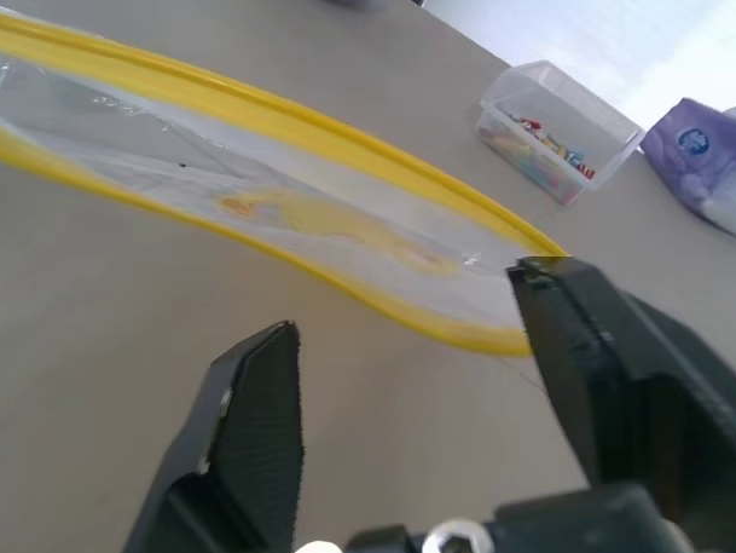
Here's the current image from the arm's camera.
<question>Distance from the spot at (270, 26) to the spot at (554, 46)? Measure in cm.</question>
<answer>49.5 centimetres</answer>
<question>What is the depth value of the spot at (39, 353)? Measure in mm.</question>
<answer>132 millimetres</answer>
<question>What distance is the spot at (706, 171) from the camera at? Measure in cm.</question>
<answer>43.7 centimetres</answer>
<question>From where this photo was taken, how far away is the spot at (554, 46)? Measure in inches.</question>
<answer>26.5 inches</answer>
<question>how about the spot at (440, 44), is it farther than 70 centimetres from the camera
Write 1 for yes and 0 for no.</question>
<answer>0</answer>
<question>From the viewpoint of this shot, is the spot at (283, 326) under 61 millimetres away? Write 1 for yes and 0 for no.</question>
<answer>0</answer>
